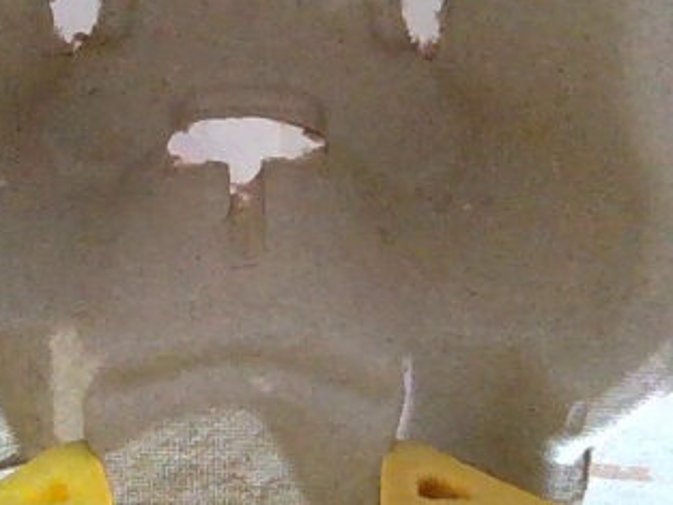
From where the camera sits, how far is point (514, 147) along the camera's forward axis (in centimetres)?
10.7

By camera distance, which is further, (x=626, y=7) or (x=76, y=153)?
(x=76, y=153)

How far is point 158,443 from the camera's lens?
0.09m

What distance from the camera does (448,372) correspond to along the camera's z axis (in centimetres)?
9.6

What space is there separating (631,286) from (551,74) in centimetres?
2.5

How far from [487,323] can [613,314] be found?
0.043ft

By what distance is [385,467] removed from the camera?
0.296 feet

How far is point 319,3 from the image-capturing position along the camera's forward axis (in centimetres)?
11.8

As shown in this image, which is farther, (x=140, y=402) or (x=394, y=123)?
(x=394, y=123)

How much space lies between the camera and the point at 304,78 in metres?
0.12

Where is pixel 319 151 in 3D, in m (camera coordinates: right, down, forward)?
(-0.003, -0.014, 0.119)

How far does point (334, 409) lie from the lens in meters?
0.09

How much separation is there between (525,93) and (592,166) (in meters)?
0.01

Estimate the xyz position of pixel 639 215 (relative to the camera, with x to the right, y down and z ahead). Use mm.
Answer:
(31, -4, 92)

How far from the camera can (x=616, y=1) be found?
8.7 cm

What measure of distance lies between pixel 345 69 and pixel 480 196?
27mm

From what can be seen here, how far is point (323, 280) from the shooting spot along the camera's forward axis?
9.9cm

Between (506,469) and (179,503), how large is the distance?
3.7cm

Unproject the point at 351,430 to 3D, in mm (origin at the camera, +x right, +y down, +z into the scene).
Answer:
(1, 19, 91)

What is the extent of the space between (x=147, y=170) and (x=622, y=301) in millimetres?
62
